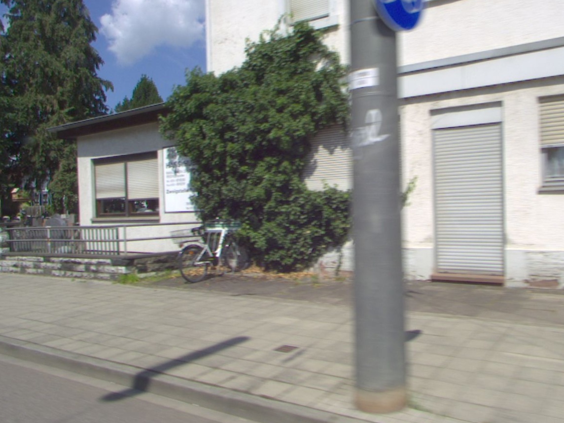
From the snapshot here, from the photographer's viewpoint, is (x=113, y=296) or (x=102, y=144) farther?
(x=102, y=144)

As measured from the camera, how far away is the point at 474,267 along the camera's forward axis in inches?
294

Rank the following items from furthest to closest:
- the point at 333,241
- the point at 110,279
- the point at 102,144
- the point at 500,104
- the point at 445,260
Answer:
the point at 102,144, the point at 110,279, the point at 333,241, the point at 445,260, the point at 500,104

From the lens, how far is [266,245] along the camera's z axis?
373 inches

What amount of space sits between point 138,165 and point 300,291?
21.5ft

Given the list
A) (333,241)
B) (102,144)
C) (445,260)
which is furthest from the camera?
(102,144)

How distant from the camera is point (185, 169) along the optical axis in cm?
1128

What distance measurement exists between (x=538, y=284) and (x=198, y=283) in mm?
5656

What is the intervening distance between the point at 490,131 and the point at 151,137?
7905 millimetres

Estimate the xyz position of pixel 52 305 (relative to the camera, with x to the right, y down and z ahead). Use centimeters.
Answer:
(-346, 137, 772)

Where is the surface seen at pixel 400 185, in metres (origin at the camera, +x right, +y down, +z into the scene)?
(0.81, -0.17, 3.26)

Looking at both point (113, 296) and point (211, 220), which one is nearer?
point (113, 296)

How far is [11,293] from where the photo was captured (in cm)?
911

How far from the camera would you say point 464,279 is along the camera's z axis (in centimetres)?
733

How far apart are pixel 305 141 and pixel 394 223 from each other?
244 inches

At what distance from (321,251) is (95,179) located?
7375mm

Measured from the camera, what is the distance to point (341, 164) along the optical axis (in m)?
8.91

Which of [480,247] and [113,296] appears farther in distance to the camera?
[113,296]

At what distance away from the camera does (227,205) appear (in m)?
10.3

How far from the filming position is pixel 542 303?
6.02 metres

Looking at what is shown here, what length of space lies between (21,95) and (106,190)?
17620 mm

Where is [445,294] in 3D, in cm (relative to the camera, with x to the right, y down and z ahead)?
(241, 116, 691)

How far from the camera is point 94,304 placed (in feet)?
24.9
